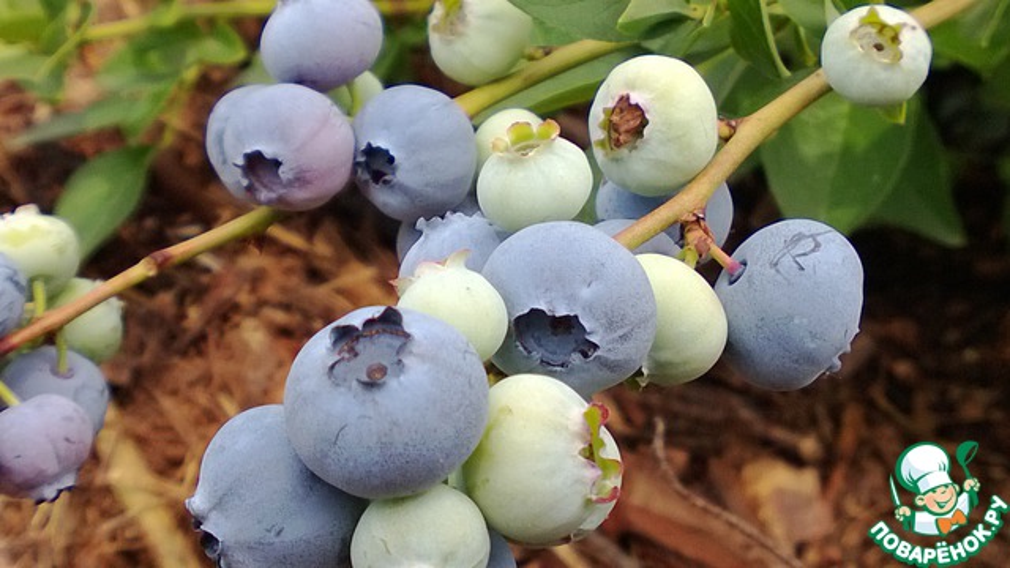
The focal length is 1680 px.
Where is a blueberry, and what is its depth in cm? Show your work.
Position in the image: (385, 401)
Edges: (288, 423), (486, 379)
Size in pixels = sqrt((486 - 288)**2 + (423 - 379)**2) = 203 px
Actual size ~ 1.6 cm
Distance from the camera = focal length * actual size / size in pixels = 1680 * 1.6 / 203 = 13.2 cm
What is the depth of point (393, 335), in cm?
13.1
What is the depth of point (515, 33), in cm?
18.8
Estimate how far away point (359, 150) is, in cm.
17.7
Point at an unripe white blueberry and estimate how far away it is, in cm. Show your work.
Position in the image: (543, 463)
Edges: (531, 374), (554, 543)
Size in pixels = sqrt((554 - 531)**2 + (543 - 374)**2) = 171 px
Actual size ~ 1.4 cm
Distance from the camera = focal length * actual size / size in pixels = 1680 * 1.4 / 171 = 13.8 cm
